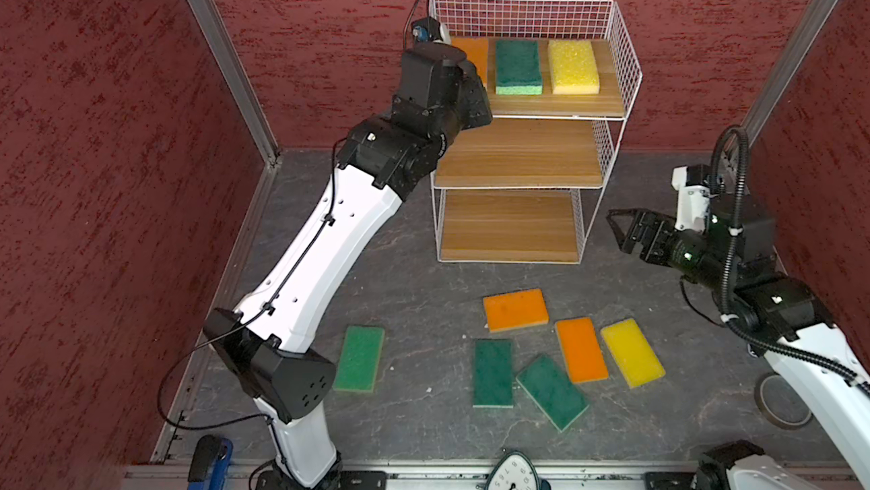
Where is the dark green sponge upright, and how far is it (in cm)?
(493, 356), 89.0 cm
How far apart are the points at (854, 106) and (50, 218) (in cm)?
127.9
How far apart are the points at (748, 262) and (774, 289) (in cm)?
3.7
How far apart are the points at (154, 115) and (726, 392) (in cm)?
110.8
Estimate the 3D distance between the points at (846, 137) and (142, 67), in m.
1.245
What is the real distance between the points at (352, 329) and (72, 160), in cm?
50.5
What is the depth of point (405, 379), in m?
0.879
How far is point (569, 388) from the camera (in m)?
0.856
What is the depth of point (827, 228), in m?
0.952
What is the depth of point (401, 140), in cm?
49.5
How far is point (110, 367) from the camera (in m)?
0.737
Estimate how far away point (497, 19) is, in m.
0.913
